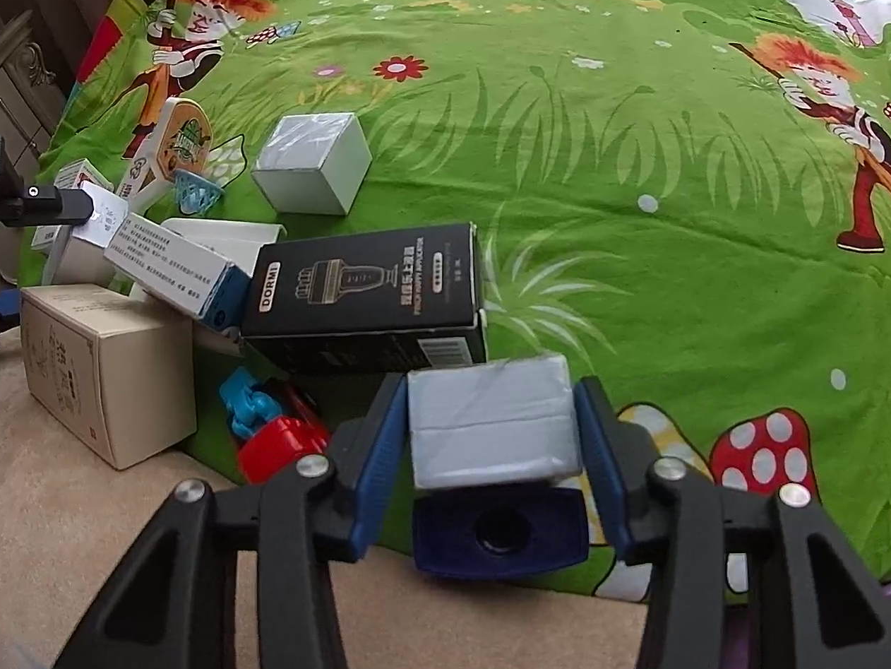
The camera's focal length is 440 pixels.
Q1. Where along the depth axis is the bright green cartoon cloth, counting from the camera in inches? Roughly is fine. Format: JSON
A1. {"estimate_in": 8}

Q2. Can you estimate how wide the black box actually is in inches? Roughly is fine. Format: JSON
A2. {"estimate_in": 2}

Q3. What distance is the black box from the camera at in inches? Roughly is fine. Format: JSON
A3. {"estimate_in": 5}

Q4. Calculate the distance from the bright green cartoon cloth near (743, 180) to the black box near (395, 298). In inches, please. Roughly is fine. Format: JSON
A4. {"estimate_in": 7}

